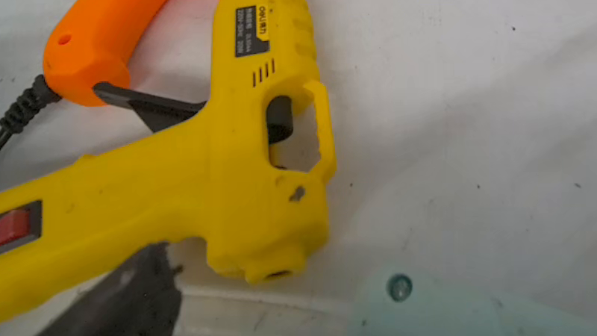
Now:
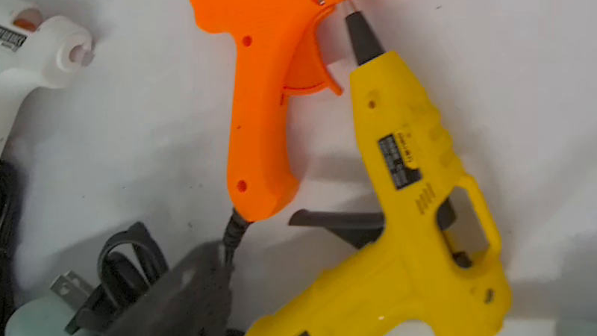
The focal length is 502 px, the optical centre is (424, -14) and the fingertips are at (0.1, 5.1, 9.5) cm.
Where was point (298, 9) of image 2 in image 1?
out of view
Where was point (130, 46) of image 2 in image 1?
out of view
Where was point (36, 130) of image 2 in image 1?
out of view
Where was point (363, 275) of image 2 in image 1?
[150, 146]
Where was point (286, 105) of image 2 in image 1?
out of view
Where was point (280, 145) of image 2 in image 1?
[130, 25]
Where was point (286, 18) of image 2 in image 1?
out of view
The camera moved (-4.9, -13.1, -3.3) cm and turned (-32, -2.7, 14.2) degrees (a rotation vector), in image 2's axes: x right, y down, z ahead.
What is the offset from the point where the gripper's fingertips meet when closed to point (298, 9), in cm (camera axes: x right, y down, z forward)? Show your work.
Same point in image 1: out of view, so can't triangulate
Depth ≈ 21.5 cm
Right of the camera = (x - centre x) · depth / focal length = (298 - 424) · 21.5 / 502 = -5.4 cm
Down from the camera = (y - centre y) · depth / focal length = (9 - (-14)) · 21.5 / 502 = 1.0 cm
From the fingertips = (right, down, depth) - fingertips = (-5.4, 1.0, 21.5) - (0.1, 5.1, 9.5) = (-5.5, -4.1, 12.0) cm
Is that point where the fingertips would close? no
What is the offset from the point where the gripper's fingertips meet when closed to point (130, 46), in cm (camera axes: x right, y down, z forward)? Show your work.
Same point in image 1: out of view, so can't triangulate
Depth ≈ 25.1 cm
Right of the camera ≈ -14.7 cm
Down from the camera ≈ 2.8 cm
From the fingertips = (right, down, depth) - fingertips = (-14.7, 2.8, 25.1) - (0.1, 5.1, 9.5) = (-14.8, -2.3, 15.6) cm
Is that point where the fingertips would close? no
